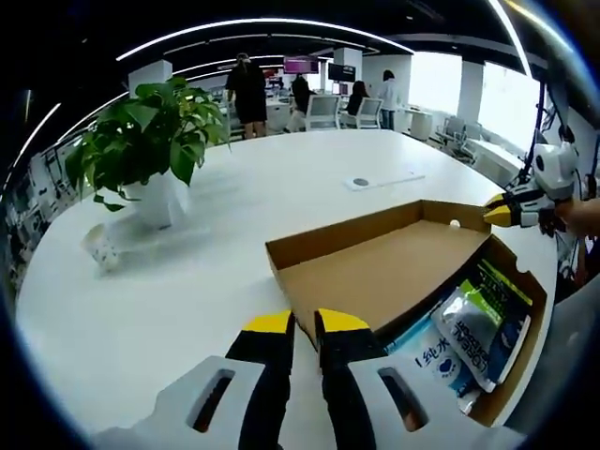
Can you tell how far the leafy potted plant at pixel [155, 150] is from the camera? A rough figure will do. roughly 10 in
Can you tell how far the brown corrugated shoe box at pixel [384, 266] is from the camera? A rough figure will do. roughly 8 in
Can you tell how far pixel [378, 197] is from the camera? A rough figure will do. roughly 17 in
